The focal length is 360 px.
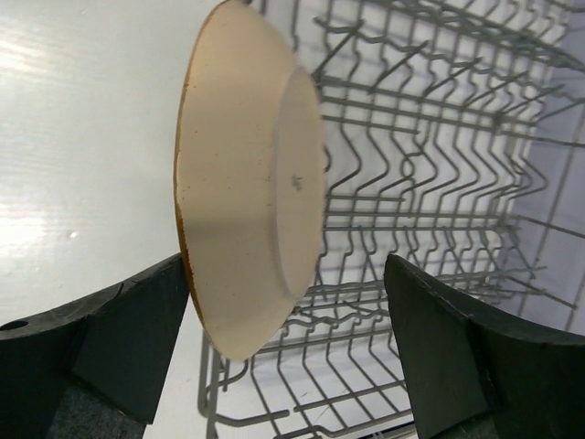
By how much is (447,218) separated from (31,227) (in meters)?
0.39

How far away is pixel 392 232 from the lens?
0.38m

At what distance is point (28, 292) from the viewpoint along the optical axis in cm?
25.3

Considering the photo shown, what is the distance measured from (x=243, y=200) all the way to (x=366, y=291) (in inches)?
11.45

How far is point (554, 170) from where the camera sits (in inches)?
17.31

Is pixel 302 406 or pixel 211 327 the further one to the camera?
pixel 302 406

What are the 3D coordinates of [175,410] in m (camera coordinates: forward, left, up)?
(0.334, 0.116, -0.180)

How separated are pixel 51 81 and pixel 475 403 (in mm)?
276

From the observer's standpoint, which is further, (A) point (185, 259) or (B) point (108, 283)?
(B) point (108, 283)

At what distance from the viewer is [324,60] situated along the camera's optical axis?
29.6 centimetres

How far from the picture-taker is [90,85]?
0.770 feet

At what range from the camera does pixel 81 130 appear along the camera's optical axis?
9.44 inches

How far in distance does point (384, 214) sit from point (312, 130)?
6.72 inches

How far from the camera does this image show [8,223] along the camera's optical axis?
0.777 feet

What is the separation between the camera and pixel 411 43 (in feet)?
1.07

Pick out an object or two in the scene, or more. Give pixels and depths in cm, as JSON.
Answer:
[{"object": "rack", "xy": [430, 183], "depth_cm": 38.6}]

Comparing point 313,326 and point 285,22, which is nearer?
point 285,22

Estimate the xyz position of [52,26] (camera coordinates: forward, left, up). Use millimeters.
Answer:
(218, 151, 118)
